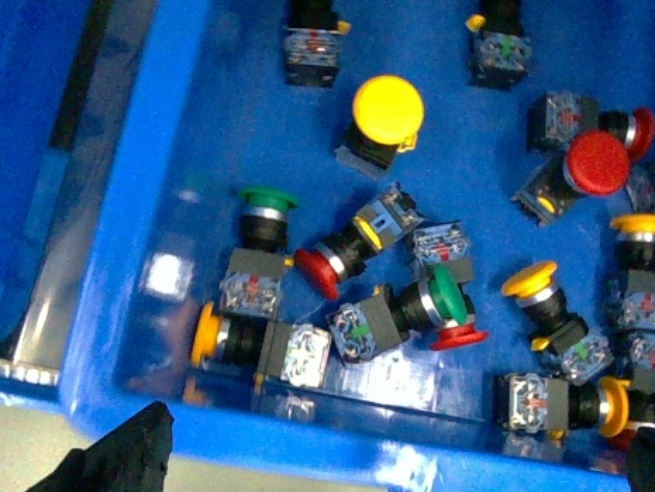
[request] After a left-right flip of the image, is the yellow cap at pixel (389, 109) to the left or right of the red cap at pixel (599, 165)?
[reply] right
[request] Picture this frame reflected across its vertical center line. On which side of the red cap at pixel (599, 165), right or left, does the yellow cap at pixel (389, 109) land?
[reply] right
